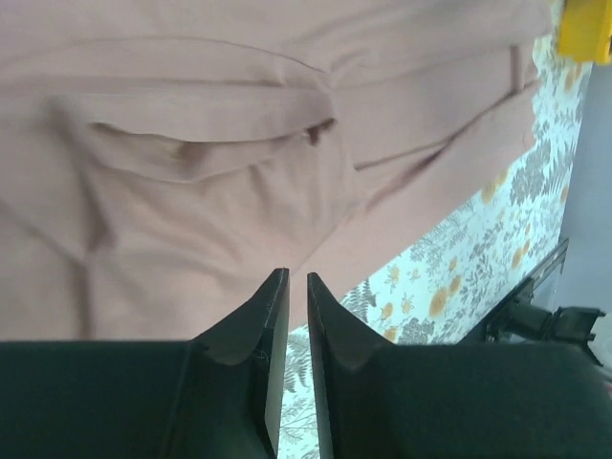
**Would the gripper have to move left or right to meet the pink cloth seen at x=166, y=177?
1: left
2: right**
1: left

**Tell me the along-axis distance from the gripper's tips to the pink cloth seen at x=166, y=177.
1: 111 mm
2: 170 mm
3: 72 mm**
3: 72 mm

